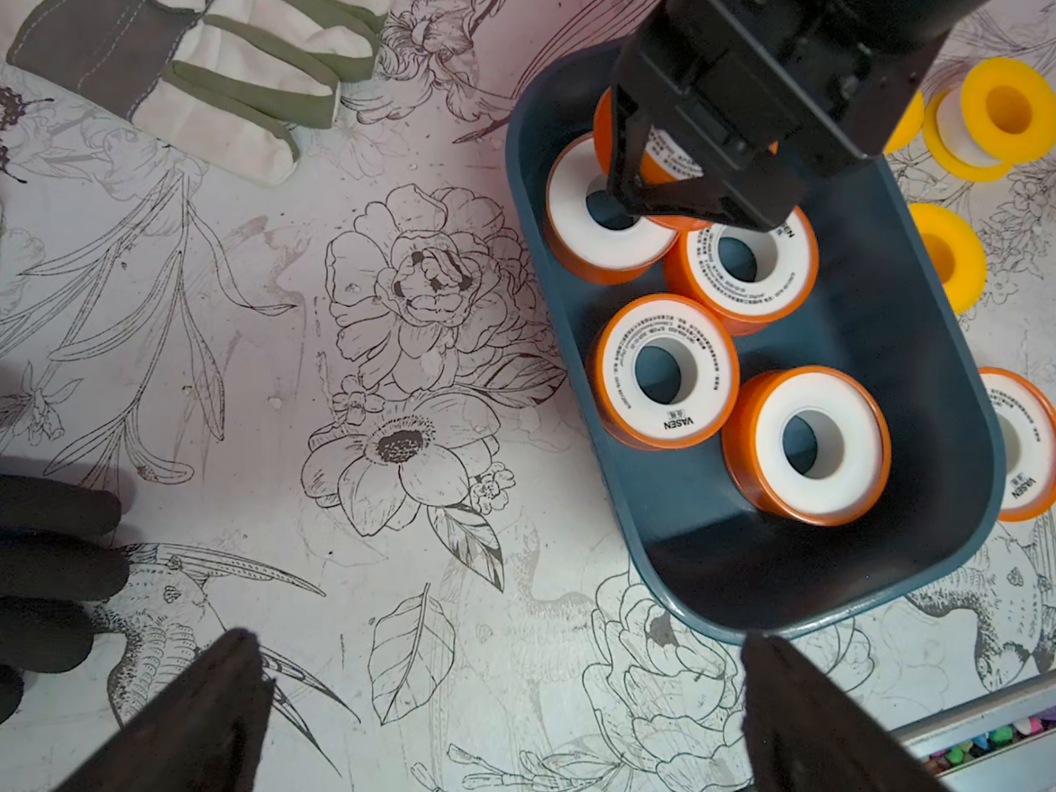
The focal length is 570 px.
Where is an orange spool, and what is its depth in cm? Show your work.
Location: (828, 492)
Opposite edges: (727, 422), (889, 464)
Size in the image = √((889 − 727)² + (464 − 422)²) = 167 px
Physical size ≈ 7.6 cm
Depth = focal length × physical size ÷ size in the image = 570 × 7.6 ÷ 167 = 25.9 cm
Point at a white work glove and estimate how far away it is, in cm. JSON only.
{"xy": [184, 10], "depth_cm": 31.5}
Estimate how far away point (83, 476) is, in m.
0.278
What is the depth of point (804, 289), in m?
0.281
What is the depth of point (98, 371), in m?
0.287
